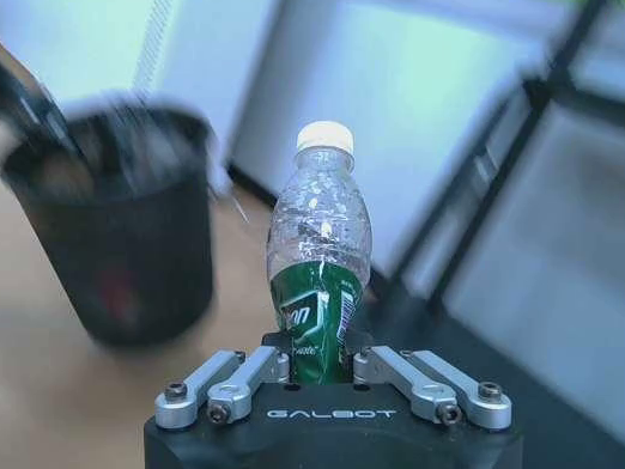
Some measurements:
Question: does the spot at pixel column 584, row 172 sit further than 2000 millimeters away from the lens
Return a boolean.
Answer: false

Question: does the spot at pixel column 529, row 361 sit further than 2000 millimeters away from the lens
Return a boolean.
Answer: false

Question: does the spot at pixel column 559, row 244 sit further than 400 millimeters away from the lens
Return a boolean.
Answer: true

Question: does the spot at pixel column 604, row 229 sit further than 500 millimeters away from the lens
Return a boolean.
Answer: true

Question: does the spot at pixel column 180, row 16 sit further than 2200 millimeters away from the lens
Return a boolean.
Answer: false

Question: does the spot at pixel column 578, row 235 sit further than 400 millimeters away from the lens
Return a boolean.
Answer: true

